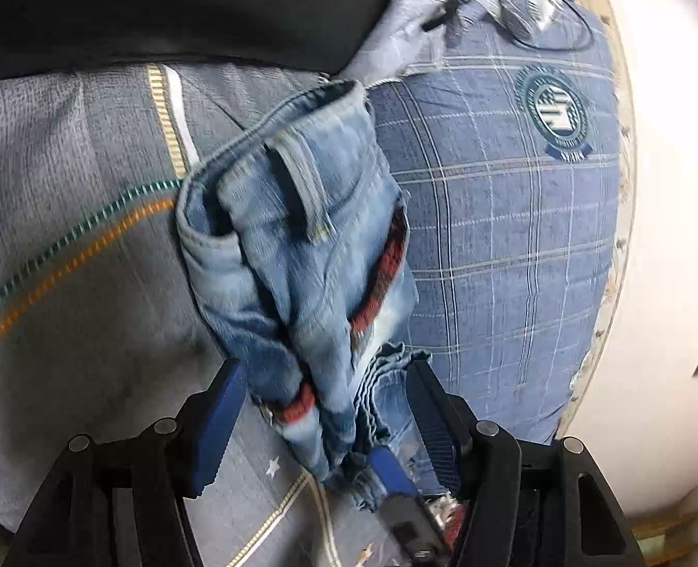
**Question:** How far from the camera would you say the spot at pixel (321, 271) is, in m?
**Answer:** 0.149 meters

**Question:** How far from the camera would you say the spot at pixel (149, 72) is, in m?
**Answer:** 0.109 meters

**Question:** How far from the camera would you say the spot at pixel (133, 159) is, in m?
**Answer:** 0.112 meters

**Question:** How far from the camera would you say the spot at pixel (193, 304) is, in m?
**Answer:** 0.149 meters

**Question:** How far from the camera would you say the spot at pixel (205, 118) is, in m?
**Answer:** 0.148 meters

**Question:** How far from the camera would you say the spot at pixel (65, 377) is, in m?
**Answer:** 0.084 meters

